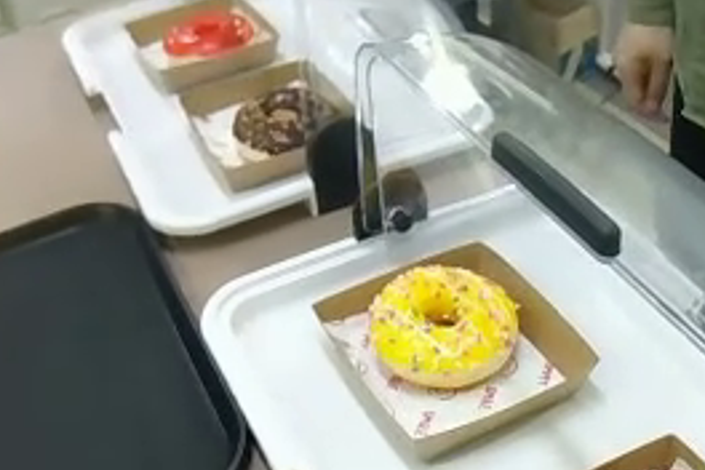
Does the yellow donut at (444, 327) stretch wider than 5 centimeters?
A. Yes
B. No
A.
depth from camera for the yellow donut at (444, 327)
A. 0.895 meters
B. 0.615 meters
B.
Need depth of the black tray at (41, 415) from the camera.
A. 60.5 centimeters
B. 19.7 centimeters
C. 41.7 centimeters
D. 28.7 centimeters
A.
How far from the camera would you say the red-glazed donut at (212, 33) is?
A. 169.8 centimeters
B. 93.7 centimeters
B.
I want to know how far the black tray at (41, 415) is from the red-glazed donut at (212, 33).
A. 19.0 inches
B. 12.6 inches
A.
